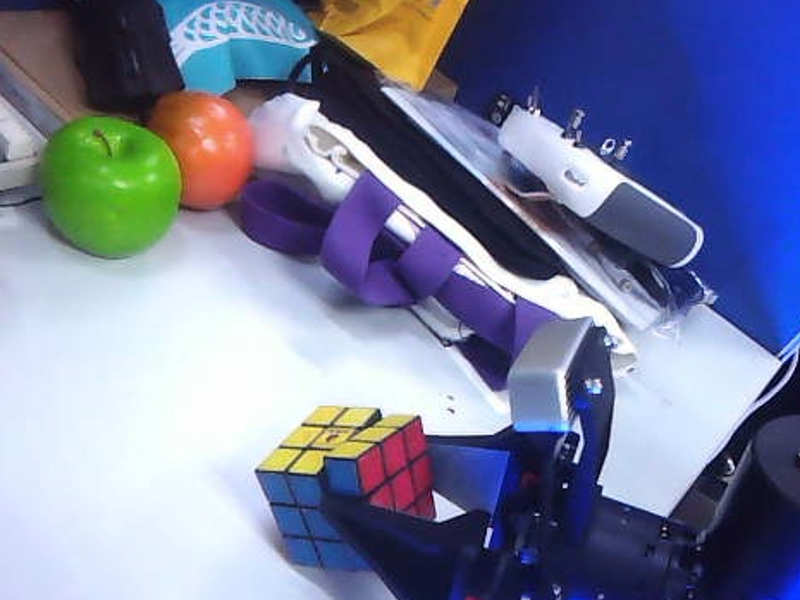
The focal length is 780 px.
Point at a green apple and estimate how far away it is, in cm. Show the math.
Position in the image: (110, 176)
Edges: (87, 250), (129, 122)
Size in pixels = sqrt((129 - 87)^2 + (250 - 122)^2) = 135 px
Real size: about 8.1 cm
Distance from the camera = focal length * real size / size in pixels = 780 * 8.1 / 135 = 46.8 cm
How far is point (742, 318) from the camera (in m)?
0.74
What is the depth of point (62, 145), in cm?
45.0
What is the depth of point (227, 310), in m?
0.50
